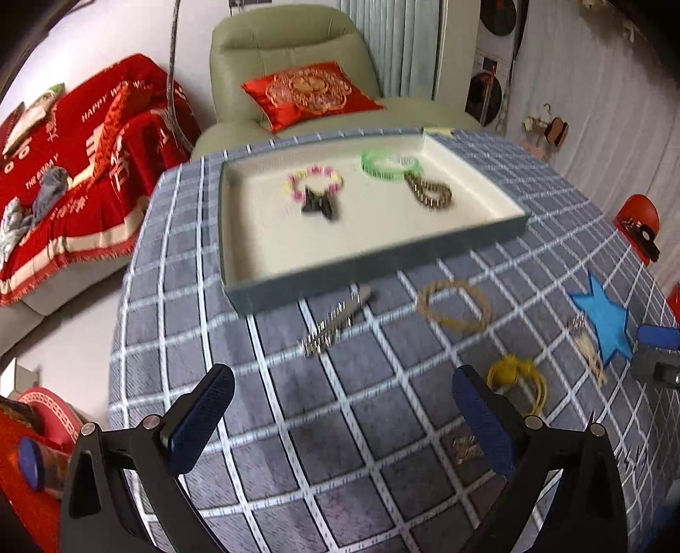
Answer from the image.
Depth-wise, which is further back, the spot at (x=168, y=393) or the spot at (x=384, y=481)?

The farther one is the spot at (x=168, y=393).

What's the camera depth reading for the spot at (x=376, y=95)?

Depth: 1026mm.

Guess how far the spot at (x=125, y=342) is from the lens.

Somewhere near 156mm.

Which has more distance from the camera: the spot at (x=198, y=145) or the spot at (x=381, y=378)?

The spot at (x=198, y=145) is further.

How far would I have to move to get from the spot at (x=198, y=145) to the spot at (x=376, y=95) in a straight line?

Around 920mm, point to point.

